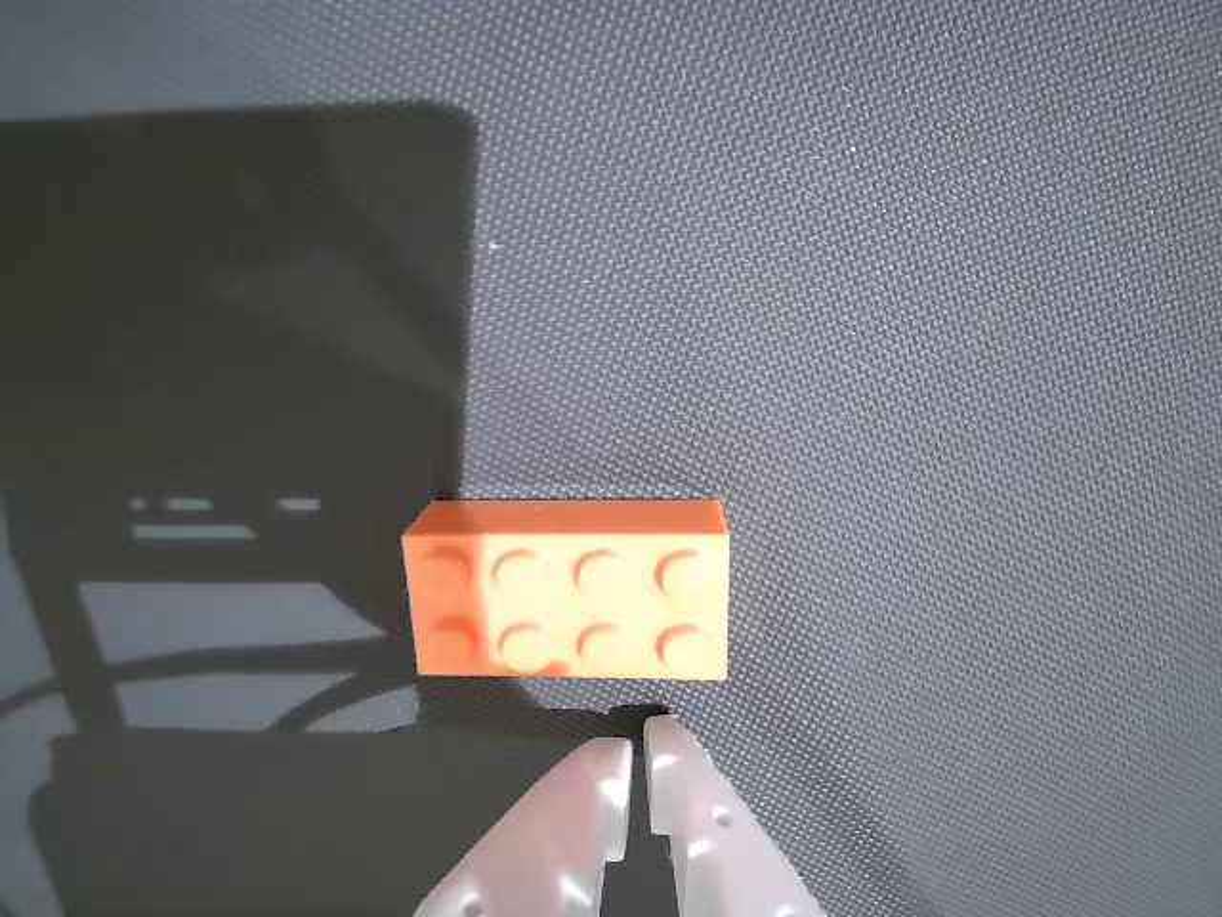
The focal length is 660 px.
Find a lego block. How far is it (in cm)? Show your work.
Position in the image: (524, 587)
Edges: (409, 590), (726, 590)
Size in the image = 726 - 409 = 317 px
Physical size ~ 3.5 cm
Depth = focal length * physical size / size in the image = 660 * 3.5 / 317 = 7.3 cm
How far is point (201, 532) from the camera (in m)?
0.085
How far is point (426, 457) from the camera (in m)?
0.080
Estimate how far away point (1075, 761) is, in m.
0.085
